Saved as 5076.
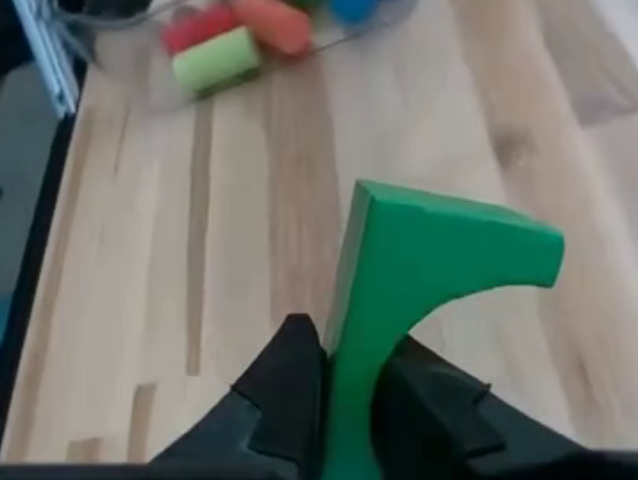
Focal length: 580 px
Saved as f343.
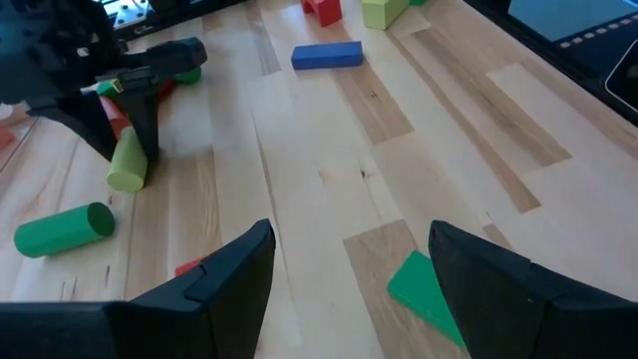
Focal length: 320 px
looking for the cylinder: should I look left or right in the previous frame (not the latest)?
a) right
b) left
b
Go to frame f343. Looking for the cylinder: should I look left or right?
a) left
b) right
a
